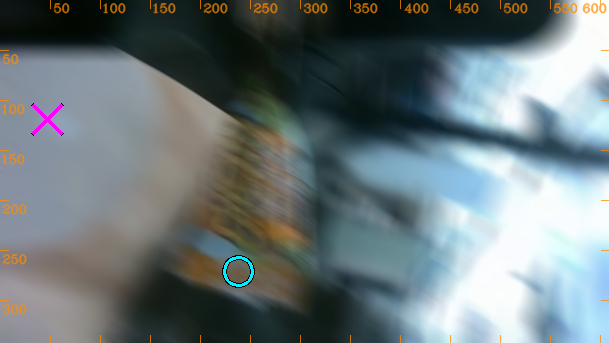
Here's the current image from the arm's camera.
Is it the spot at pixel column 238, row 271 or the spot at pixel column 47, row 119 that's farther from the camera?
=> The spot at pixel column 47, row 119.
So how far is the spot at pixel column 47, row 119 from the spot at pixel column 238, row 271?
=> 23.6 cm.
